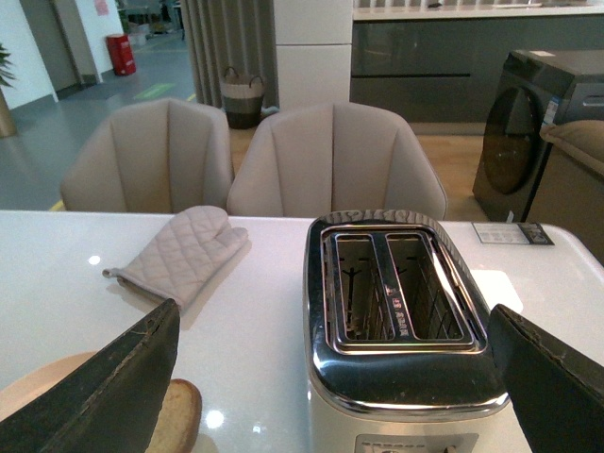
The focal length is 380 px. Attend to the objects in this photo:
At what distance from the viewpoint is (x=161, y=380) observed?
8.8 cm

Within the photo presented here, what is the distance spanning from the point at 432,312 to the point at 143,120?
2.903 ft

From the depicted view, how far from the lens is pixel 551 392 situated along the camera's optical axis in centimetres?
7.7

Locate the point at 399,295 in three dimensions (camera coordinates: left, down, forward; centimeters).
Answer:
(-8.6, 5.7, 32.9)

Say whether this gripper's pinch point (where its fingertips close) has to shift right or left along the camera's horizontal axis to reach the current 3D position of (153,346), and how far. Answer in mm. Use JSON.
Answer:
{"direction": "left", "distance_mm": 41}

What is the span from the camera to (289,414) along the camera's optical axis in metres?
0.436

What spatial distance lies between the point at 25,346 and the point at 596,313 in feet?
2.744

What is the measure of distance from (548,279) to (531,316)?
109 millimetres

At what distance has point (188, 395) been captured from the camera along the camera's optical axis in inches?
15.30

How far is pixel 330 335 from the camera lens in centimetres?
28.8

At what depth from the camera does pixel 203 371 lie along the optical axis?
19.11 inches

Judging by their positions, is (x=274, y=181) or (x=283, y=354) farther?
(x=274, y=181)

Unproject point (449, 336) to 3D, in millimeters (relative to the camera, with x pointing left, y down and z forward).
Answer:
(-127, 91, 321)

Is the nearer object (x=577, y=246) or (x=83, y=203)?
(x=577, y=246)

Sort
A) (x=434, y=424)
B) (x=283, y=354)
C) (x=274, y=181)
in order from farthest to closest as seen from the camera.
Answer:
1. (x=274, y=181)
2. (x=283, y=354)
3. (x=434, y=424)

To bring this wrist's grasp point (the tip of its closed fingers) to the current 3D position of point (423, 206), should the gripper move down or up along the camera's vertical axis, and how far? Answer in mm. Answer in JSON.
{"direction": "up", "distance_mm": 78}

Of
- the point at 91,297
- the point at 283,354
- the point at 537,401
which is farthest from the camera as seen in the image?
the point at 91,297

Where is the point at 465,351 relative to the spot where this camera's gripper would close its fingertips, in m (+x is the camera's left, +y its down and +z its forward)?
(-0.112, 0.066, 0.173)

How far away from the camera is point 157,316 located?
8.8 centimetres

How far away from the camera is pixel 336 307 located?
12.34 inches

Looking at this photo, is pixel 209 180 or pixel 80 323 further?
pixel 209 180

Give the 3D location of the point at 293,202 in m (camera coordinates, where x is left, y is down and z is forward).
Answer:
(0.022, -0.071, 0.936)

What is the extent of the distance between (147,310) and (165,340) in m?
0.536

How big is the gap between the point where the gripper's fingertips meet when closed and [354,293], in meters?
0.350

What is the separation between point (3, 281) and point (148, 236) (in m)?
0.244

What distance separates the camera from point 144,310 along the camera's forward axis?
22.64 inches

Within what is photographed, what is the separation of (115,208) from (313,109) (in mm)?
594
